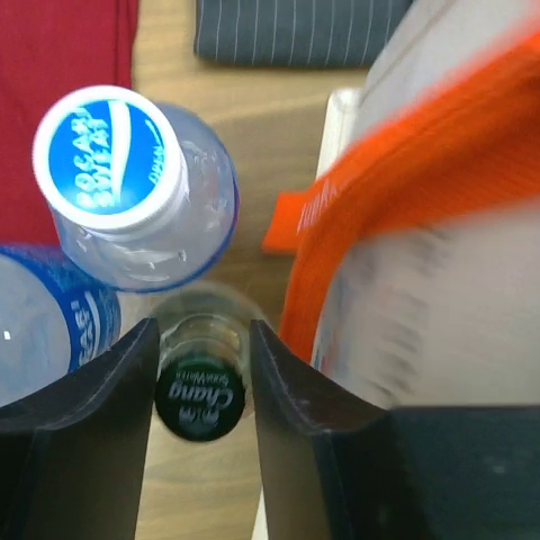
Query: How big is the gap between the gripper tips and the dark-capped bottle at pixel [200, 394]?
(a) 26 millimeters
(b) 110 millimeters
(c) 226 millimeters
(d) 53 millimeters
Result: a
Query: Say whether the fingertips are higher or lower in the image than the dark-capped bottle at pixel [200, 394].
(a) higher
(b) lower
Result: a
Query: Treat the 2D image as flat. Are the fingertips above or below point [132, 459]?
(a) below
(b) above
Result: b
